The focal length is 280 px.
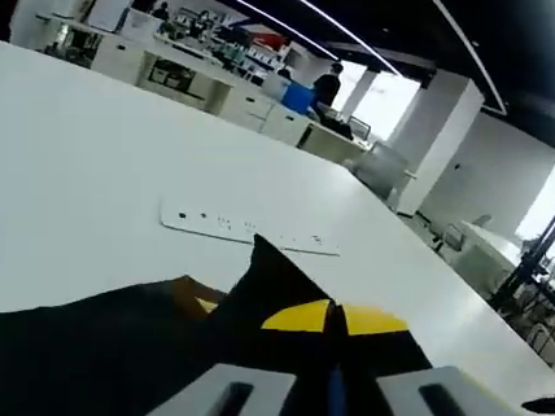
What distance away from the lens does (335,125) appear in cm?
262.3

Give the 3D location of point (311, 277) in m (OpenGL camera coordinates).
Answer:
(0.044, -0.093, -0.356)

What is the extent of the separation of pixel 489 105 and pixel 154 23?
517.7cm

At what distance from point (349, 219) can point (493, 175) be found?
4.57 m

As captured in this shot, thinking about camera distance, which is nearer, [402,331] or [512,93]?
[402,331]

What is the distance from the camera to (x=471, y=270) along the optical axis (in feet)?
5.94

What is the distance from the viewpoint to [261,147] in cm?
78.6

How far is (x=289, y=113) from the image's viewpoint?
2249 millimetres

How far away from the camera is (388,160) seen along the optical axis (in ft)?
8.78

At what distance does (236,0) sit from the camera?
4479mm

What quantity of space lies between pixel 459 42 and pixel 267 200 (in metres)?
3.91

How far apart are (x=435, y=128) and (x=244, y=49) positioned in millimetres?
3879

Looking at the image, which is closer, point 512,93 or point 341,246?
point 341,246

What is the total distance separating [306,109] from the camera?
7.953ft

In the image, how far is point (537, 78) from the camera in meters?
2.00

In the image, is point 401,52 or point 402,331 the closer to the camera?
point 402,331

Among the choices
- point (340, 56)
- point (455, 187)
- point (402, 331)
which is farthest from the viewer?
point (340, 56)

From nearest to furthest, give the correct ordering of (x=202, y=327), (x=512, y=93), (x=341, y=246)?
(x=202, y=327) < (x=341, y=246) < (x=512, y=93)

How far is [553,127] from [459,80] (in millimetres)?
1865

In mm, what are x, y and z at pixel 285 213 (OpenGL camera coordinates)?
(15, -9, -490)

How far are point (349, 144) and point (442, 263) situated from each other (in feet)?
7.28

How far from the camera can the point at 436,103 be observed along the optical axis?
3.60 m

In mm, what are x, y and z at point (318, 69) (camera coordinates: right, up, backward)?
(745, 2819, -5035)
